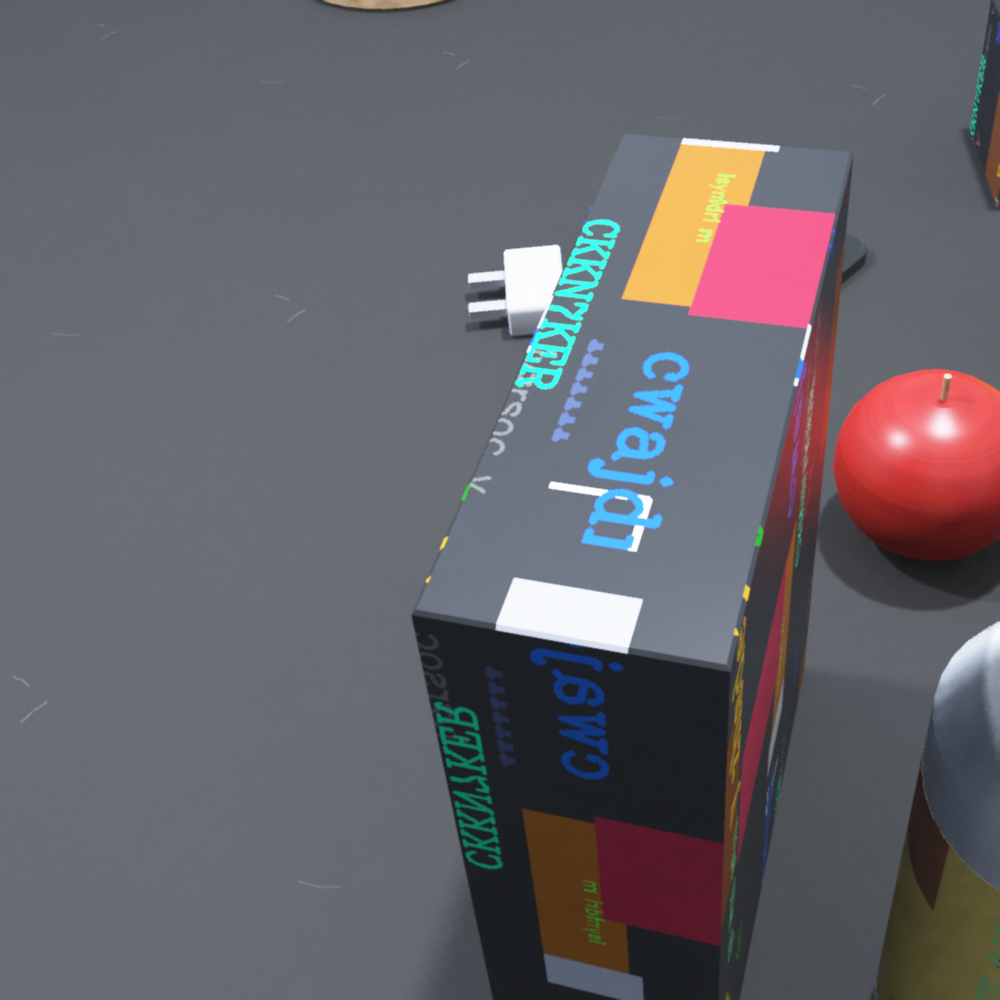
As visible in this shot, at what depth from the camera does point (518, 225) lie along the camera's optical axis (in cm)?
70.7

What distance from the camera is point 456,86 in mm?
807

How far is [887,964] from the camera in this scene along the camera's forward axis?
1.256 ft

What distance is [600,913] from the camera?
32.3cm

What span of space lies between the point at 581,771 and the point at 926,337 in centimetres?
39.7

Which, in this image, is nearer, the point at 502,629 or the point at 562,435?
the point at 502,629

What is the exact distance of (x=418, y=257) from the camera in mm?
696

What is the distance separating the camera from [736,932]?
36.3 cm

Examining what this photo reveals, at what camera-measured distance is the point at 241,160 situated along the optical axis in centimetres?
77.3

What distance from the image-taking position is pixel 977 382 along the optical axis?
20.03 inches

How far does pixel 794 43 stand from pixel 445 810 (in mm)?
522

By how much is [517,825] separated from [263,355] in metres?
0.39

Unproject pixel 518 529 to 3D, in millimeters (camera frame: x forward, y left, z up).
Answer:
(274, -4, -6)

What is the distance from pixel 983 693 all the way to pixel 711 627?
0.262 feet

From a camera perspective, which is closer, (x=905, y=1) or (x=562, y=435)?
(x=562, y=435)

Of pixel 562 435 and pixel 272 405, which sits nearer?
pixel 562 435

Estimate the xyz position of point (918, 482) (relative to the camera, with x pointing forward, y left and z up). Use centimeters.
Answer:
(49.0, -14.3, 0.6)
